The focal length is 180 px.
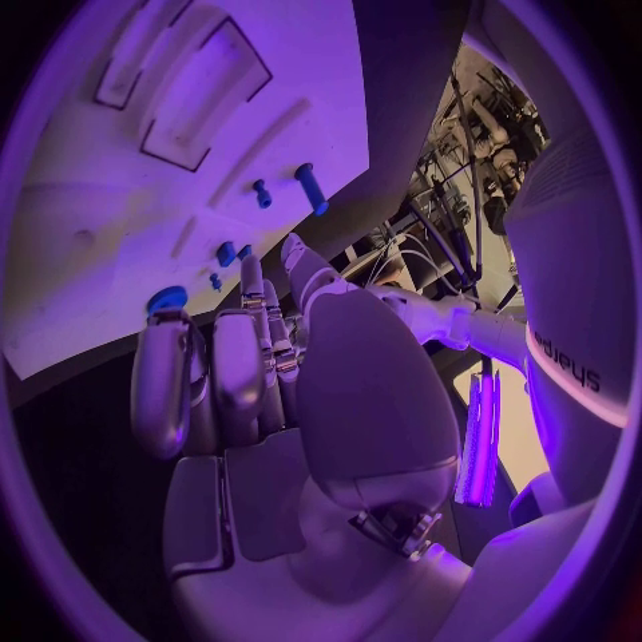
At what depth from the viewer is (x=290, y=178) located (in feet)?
0.555

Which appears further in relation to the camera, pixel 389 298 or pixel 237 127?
pixel 389 298

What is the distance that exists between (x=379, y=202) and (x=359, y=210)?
74 millimetres

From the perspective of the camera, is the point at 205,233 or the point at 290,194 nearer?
the point at 205,233

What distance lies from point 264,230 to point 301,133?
0.127m

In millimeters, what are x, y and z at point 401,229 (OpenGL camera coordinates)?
(658, 556, -1230)

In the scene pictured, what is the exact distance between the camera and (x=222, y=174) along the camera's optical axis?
0.393 feet

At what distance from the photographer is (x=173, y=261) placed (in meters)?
0.161

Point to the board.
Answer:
(121,228)

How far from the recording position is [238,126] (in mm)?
91

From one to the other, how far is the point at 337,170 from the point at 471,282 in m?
0.666

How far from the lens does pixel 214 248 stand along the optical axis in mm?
191

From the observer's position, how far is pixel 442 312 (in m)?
0.386

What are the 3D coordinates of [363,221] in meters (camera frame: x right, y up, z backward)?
(0.135, 0.227, -0.481)

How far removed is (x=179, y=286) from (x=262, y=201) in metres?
0.162

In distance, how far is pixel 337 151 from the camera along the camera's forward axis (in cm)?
17.2

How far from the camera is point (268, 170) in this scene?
14.1 centimetres

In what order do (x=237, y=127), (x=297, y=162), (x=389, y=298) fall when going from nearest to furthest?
(x=237, y=127) < (x=297, y=162) < (x=389, y=298)
